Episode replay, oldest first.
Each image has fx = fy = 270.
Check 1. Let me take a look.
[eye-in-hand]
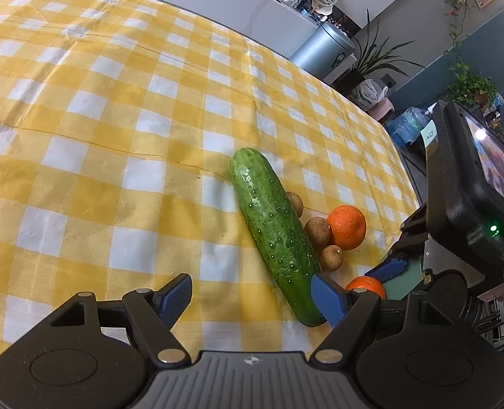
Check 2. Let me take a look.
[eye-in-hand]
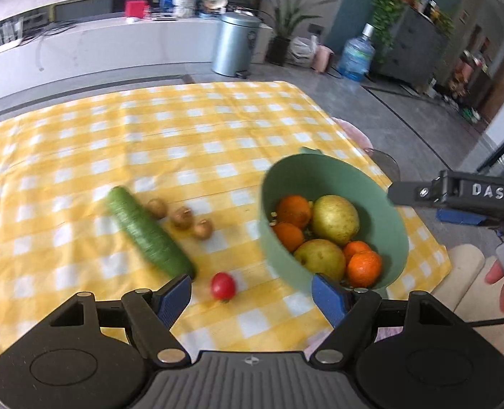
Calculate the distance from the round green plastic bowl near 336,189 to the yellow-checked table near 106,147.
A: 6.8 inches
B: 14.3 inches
B
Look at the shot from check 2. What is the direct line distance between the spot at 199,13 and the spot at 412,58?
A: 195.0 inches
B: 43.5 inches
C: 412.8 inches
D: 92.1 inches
D
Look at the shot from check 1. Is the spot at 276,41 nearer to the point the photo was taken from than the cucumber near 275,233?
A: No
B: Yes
A
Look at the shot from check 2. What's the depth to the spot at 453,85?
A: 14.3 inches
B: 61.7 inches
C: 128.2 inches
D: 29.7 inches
C
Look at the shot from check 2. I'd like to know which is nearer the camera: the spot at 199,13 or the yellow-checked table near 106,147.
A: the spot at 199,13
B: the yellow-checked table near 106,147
B
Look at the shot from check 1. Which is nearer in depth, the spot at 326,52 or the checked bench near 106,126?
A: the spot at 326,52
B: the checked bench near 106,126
B
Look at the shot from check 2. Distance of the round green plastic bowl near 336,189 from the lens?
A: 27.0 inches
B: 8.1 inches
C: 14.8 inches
C
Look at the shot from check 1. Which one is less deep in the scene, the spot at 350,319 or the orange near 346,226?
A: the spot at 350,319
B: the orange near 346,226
A
